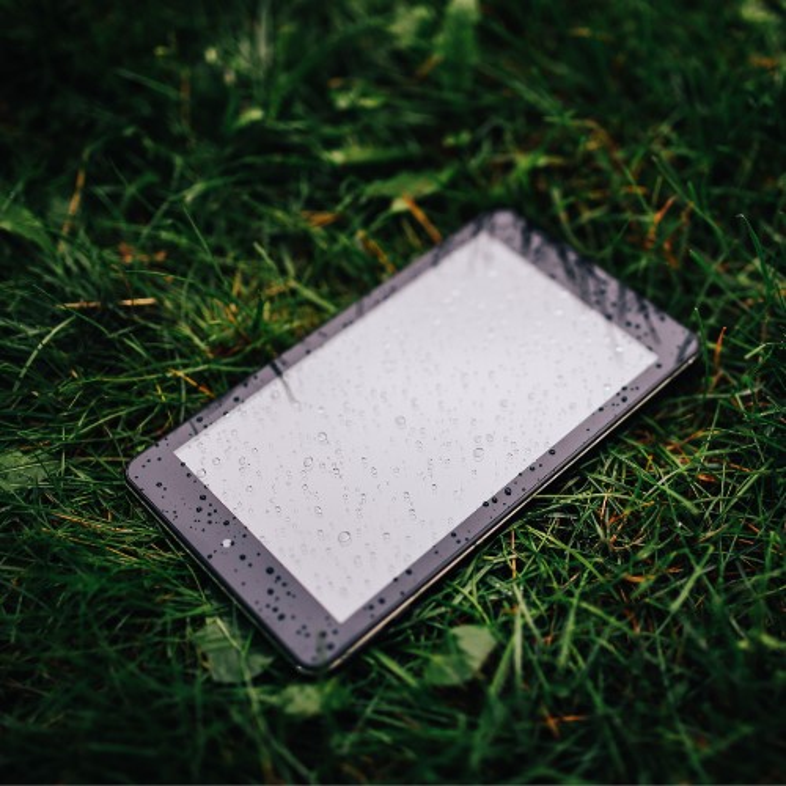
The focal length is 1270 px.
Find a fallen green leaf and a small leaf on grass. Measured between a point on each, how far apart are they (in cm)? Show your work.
Fallen green leaf: at (228, 653), depth: about 39.6 cm
Small leaf on grass: at (411, 184), depth: about 48.7 cm
Difference across the image: about 17.1 cm
Depth difference = 48.7 - 39.6 = 9.1 cm
Distance = sqrt(difference across the image^2 + depth difference^2) = sqrt(17.1^2 + 9.1^2) = 19.4 cm
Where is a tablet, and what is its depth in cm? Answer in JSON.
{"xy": [406, 429], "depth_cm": 42.0}
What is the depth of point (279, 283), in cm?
47.1
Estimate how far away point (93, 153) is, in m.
0.493
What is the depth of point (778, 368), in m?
0.433
